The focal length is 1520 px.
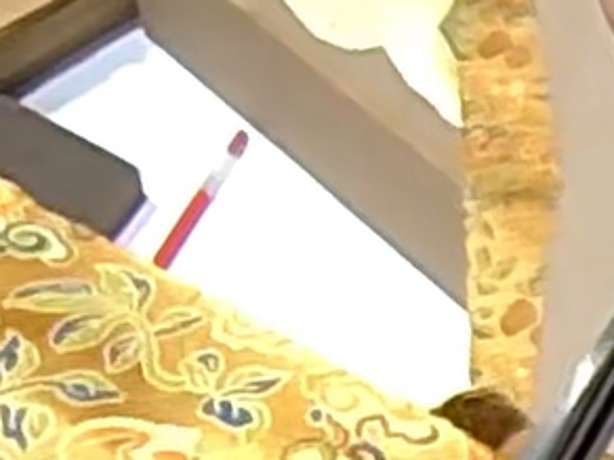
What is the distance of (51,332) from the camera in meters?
0.238

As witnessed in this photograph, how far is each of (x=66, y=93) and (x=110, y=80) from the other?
0.025m

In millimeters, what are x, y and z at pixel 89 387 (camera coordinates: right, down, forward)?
(-33, 24, 231)

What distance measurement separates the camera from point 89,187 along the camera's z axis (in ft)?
2.440

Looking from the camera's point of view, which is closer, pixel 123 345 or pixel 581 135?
pixel 123 345

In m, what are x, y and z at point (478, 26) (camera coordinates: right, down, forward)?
(0.078, -0.092, 0.689)

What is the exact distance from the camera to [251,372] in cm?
23.8

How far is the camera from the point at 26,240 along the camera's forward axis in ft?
0.838

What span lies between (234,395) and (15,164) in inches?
20.57

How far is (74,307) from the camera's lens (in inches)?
9.61

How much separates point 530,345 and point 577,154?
93 millimetres

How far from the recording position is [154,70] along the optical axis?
80.8 cm

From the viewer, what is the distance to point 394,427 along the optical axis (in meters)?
0.227

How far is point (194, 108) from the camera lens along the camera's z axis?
2.577 ft

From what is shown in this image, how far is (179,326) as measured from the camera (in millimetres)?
244

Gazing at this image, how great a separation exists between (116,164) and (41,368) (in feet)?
1.704

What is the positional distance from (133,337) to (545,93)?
1.487 ft

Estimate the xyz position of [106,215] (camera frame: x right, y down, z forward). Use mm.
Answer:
(-99, -7, 750)

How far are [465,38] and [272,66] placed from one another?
0.091 meters
